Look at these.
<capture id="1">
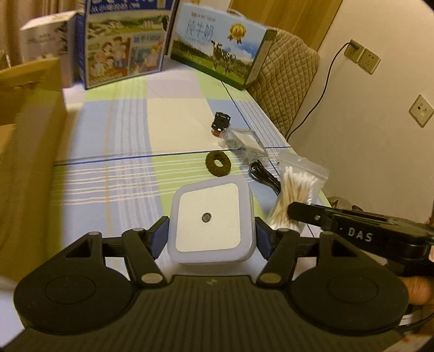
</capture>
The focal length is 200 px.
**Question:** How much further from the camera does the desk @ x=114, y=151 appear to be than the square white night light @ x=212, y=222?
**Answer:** In this image, the desk @ x=114, y=151 is behind the square white night light @ x=212, y=222 by roughly 17.6cm.

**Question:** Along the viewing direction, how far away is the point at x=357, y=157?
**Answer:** The distance between the camera and the point at x=357, y=157 comes out to 67.2cm.

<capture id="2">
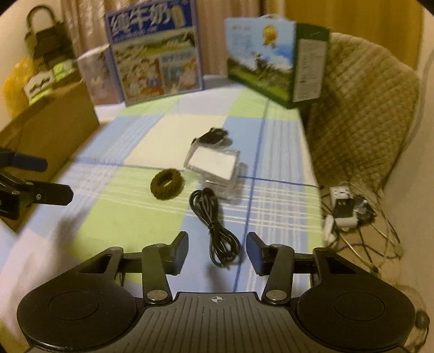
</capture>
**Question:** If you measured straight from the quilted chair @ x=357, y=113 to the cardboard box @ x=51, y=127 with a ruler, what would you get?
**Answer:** In the real scene, the quilted chair @ x=357, y=113 and the cardboard box @ x=51, y=127 are separated by 80.2cm, point to point.

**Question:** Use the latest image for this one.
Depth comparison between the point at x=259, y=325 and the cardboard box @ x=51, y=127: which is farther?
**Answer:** When the point at x=259, y=325 and the cardboard box @ x=51, y=127 are compared by camera distance, the farther is the cardboard box @ x=51, y=127.

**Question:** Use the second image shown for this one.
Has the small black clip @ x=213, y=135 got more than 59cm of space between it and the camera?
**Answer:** no

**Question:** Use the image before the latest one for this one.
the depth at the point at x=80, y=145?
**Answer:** The depth of the point at x=80, y=145 is 28.7cm.

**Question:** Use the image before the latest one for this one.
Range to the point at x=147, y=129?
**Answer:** Along the camera's viewing axis, the point at x=147, y=129 is 35.0cm out.

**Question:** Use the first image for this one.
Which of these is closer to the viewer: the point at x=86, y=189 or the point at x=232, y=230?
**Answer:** Of the point at x=86, y=189 and the point at x=232, y=230, the shallower in depth is the point at x=232, y=230.

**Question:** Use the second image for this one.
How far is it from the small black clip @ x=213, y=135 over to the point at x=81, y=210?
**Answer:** A straight line from the small black clip @ x=213, y=135 to the point at x=81, y=210 would be 24.0cm long.

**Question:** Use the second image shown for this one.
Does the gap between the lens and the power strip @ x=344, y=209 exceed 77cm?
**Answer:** no

